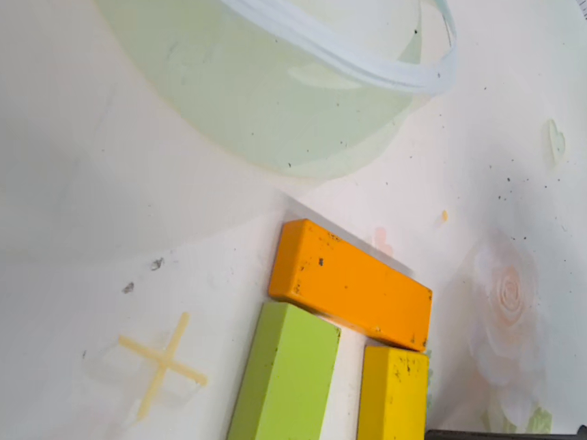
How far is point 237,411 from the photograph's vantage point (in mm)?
158

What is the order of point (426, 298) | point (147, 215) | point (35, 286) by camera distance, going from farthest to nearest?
1. point (426, 298)
2. point (147, 215)
3. point (35, 286)

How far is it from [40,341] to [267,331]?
0.071 metres

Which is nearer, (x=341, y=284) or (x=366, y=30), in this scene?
(x=341, y=284)

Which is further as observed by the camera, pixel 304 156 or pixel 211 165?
pixel 304 156

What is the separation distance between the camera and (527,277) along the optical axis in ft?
1.056

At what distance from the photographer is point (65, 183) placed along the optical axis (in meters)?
0.132

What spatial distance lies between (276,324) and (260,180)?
0.052 meters

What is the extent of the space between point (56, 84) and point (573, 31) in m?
0.481

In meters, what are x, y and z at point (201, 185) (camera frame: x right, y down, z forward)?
(-0.032, -0.011, 0.161)

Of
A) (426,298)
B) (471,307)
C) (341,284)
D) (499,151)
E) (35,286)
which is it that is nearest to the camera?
(35,286)

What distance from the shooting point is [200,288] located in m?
0.157

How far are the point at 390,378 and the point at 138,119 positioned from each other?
0.138 metres

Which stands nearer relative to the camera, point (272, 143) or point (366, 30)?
point (272, 143)

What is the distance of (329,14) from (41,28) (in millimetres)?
126

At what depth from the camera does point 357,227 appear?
211 millimetres

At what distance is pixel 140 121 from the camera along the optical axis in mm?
149

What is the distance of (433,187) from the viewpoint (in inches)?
10.08

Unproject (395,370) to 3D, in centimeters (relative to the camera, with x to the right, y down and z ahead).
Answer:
(4.4, 6.1, 19.5)

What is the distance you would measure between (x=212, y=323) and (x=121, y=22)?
9.6 cm

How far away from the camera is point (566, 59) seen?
423 mm

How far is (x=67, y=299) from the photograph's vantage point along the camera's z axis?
0.129 metres

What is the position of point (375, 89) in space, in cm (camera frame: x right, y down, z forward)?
(4.1, -6.1, 23.1)
